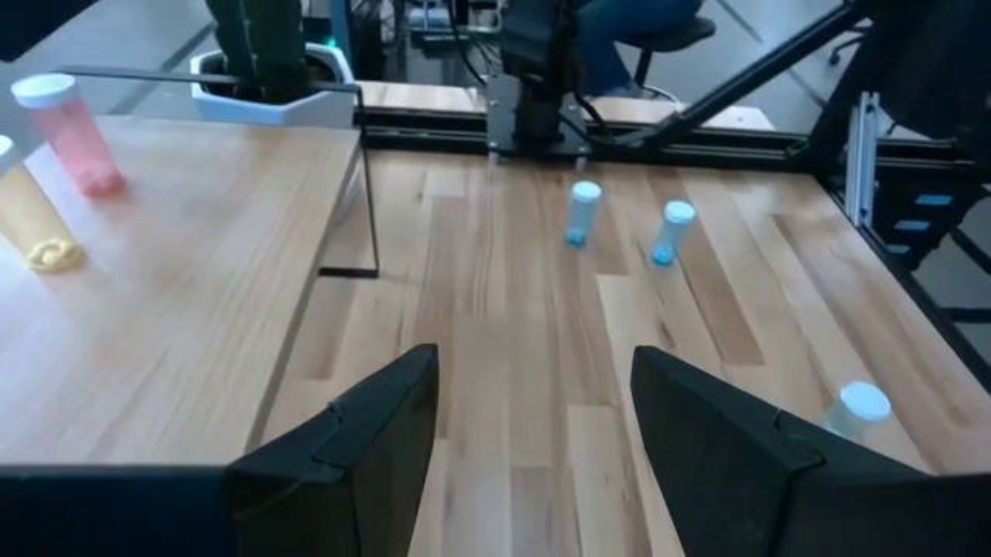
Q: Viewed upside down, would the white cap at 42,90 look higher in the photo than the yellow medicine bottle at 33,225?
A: no
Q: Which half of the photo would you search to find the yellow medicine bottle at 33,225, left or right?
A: left
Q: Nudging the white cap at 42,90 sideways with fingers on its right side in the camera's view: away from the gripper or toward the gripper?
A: away from the gripper
